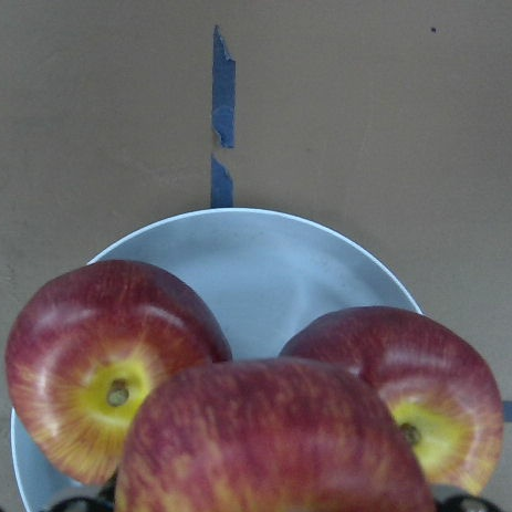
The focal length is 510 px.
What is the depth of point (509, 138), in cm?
23.3
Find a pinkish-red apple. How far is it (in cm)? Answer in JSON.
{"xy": [113, 326], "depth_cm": 15.7}
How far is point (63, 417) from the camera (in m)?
0.157
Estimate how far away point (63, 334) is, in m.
0.157
